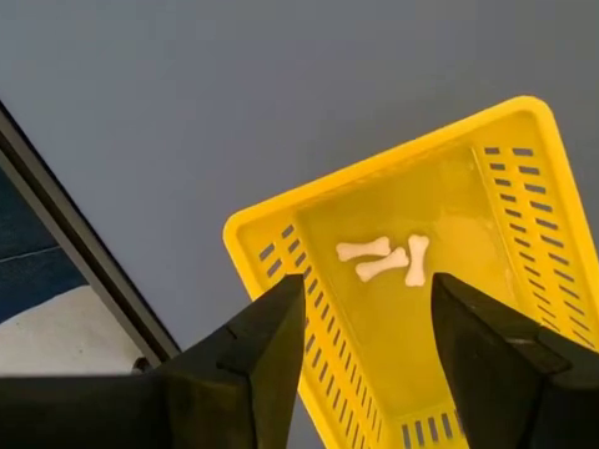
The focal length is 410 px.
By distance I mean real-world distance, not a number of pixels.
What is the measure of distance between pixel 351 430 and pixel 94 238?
159 millimetres

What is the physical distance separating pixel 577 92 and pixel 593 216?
0.056 meters

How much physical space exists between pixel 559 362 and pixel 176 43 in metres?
0.187

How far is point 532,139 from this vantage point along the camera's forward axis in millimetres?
125

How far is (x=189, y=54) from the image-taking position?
0.185m

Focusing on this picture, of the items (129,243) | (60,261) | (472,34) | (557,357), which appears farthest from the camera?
(60,261)

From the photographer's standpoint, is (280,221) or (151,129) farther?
(151,129)

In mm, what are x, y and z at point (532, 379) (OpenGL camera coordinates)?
(36, -24, -59)

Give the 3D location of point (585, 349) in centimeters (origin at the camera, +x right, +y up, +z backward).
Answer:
(4.7, -2.1, -6.2)

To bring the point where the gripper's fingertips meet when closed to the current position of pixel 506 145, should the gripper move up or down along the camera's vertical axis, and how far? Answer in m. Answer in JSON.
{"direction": "up", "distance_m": 0.048}

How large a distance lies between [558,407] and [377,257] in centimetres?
14.2

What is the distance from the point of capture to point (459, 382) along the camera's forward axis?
8.5 cm

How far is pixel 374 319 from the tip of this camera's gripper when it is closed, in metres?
0.104

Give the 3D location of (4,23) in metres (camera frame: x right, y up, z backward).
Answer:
(-0.134, 0.092, -0.196)

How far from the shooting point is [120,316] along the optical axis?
0.232 meters

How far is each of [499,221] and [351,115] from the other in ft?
0.272

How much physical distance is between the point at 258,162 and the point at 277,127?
0.74 inches

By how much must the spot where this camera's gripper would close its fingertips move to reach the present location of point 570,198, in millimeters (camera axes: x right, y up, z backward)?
(65, 27, -12)

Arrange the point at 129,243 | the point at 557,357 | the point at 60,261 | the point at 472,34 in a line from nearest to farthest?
1. the point at 557,357
2. the point at 472,34
3. the point at 129,243
4. the point at 60,261

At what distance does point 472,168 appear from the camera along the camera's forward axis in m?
0.175

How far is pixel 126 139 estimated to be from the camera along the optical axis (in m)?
0.202

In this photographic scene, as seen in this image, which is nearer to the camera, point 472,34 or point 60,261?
point 472,34

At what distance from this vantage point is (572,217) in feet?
0.398

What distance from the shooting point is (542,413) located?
0.187 ft

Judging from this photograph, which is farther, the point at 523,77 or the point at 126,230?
the point at 126,230

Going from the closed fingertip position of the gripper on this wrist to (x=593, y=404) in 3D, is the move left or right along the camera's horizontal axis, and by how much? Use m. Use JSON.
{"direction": "right", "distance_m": 0.016}

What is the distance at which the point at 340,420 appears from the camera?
0.553 feet
